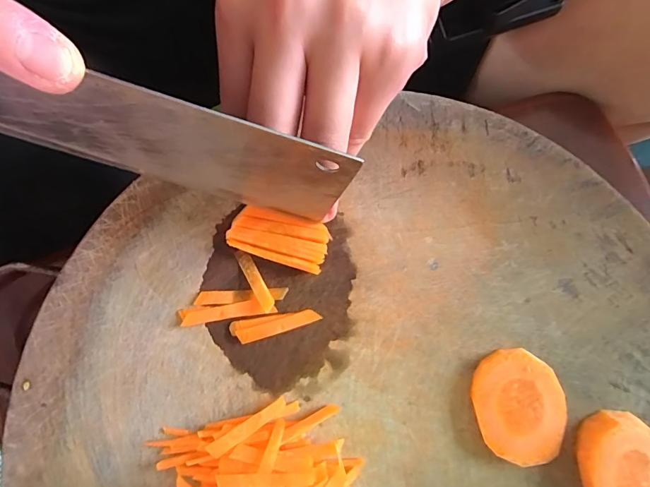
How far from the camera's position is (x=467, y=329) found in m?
0.197

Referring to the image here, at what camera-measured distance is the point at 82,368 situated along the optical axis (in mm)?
193

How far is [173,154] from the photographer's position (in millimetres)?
156

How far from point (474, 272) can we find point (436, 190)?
0.047 m

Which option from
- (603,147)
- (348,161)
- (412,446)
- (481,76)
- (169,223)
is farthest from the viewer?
(481,76)

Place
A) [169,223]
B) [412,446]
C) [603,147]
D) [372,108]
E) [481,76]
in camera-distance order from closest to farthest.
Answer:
[372,108], [412,446], [169,223], [603,147], [481,76]

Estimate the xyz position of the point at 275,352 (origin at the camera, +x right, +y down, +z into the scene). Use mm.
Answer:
(-24, 54, 196)

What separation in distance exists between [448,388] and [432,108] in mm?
149

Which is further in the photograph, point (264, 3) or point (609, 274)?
point (609, 274)

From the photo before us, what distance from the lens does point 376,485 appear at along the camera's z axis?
0.183m

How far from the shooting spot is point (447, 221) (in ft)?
0.684

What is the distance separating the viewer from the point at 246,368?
19.4 centimetres

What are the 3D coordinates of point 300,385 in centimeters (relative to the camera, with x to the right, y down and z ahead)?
(-1.2, 6.9, 19.2)

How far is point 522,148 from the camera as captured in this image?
0.708 ft

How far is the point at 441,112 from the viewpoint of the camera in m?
0.221

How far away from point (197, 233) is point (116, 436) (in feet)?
0.339

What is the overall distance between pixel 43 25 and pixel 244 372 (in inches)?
6.08

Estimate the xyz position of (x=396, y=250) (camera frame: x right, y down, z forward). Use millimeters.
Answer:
(37, 4, 207)

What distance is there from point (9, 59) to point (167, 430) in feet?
0.527

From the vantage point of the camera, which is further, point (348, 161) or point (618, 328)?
point (618, 328)

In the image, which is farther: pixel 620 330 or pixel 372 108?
pixel 620 330

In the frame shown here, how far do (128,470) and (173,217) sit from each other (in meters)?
0.123

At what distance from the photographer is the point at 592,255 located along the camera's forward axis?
203 mm
